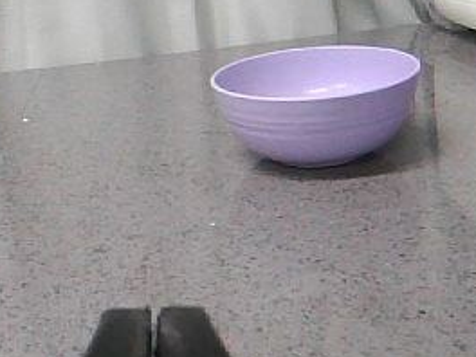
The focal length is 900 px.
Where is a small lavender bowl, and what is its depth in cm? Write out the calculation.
Pixel: (311, 105)
Edge pixels: (220, 106), (411, 106)
Span in the image = 411 - 220 = 191 px
True span ≈ 11.7 cm
Depth = focal length · true span / span in the image = 900 · 11.7 / 191 = 55.1 cm
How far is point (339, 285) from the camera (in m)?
0.43
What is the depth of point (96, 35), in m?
0.98
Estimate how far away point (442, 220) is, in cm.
48.8
